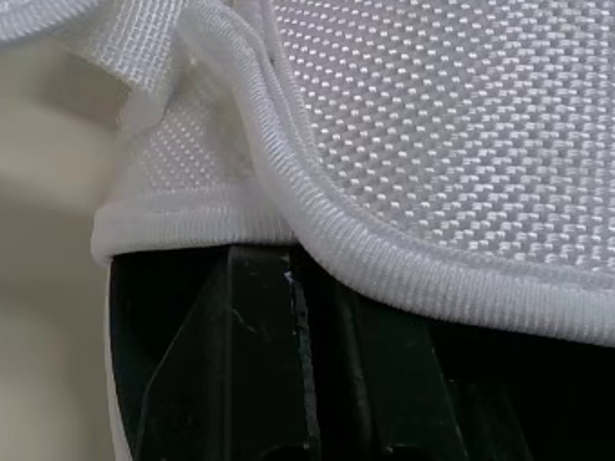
The real-world distance between the spot at (581, 181) and the spot at (467, 291) is approximately 0.015 m.
The image puts the spot at (505, 221) at a depth of 0.066 m.
In this image, the depth of the spot at (378, 230) is roughly 0.068 m.
The spot at (397, 219) lies at roughly 0.068 m from the camera.
The estimated depth of the spot at (335, 248) from the camera is 0.067 m.
